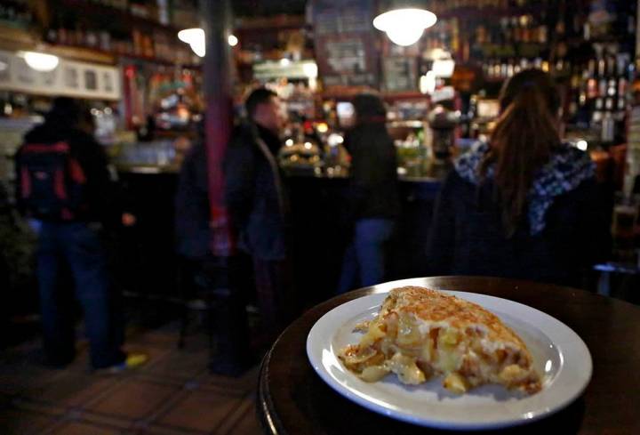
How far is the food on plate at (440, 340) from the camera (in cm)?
83.5
